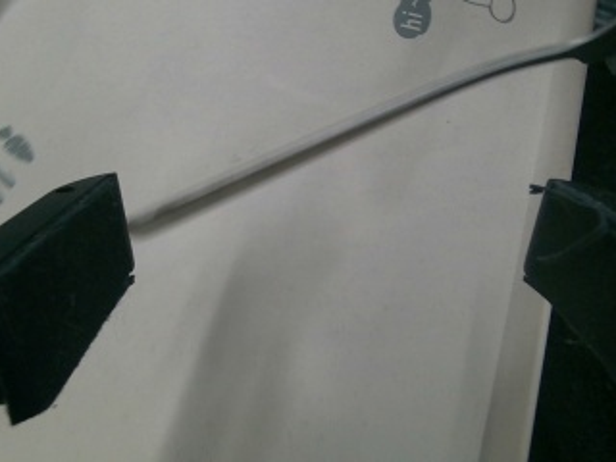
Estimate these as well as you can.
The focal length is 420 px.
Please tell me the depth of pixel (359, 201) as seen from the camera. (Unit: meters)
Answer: About 0.174 meters.
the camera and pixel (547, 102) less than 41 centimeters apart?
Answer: Yes.
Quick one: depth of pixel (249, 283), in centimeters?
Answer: About 15.9 centimeters.
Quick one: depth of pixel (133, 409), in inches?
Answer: About 5.5 inches.
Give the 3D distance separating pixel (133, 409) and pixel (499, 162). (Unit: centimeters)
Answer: About 17.8 centimeters.
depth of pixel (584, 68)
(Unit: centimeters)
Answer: About 20.0 centimeters.
